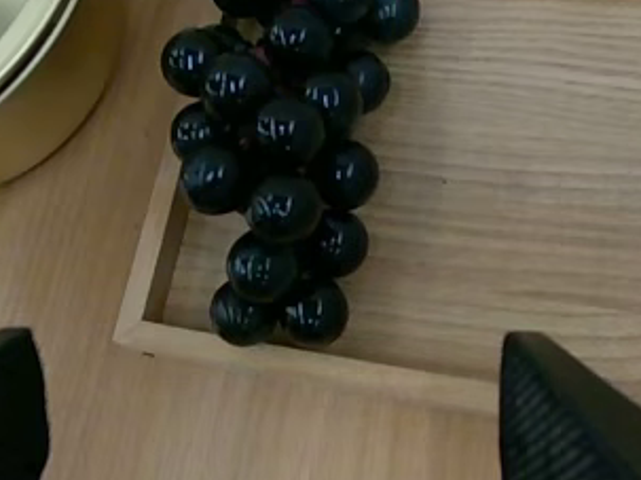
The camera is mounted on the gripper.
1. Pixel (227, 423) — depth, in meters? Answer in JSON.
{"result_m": 0.277}
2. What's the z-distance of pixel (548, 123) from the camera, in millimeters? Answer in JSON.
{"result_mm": 271}
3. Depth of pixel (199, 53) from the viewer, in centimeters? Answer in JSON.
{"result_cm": 24.1}
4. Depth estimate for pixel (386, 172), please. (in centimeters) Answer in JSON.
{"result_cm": 27.9}
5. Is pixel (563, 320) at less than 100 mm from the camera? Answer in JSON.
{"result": false}
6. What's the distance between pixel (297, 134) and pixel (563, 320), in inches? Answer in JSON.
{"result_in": 4.1}
